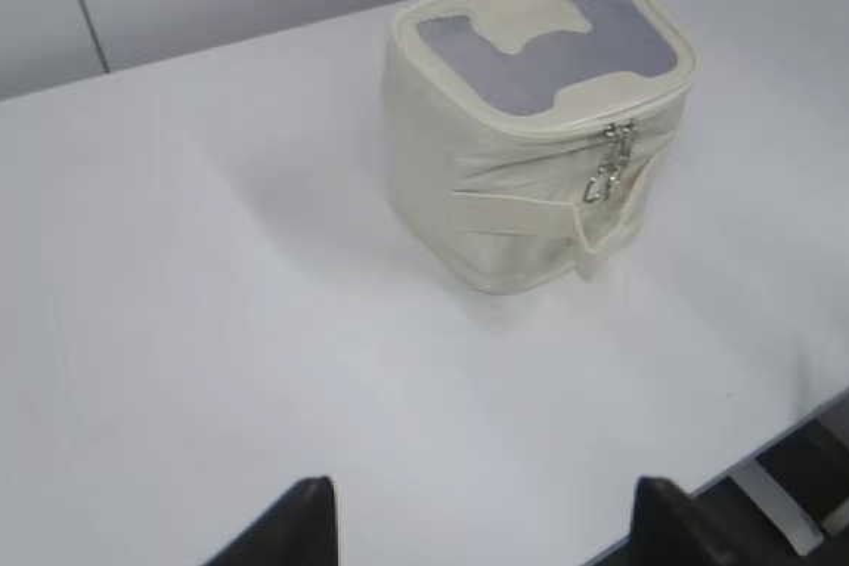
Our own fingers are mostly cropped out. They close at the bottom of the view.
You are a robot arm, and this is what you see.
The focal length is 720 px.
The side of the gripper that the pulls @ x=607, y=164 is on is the right.
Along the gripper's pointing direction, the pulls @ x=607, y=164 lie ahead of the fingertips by 0.340 m.
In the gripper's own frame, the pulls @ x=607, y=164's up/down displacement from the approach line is 0.013 m up.
